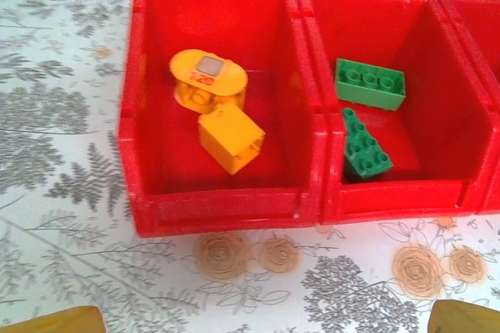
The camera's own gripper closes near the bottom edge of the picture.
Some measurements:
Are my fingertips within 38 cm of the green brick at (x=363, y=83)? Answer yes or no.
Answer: yes
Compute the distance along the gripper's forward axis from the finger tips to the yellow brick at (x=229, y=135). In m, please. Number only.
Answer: 0.165
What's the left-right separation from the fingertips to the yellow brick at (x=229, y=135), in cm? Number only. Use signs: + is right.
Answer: -2.4
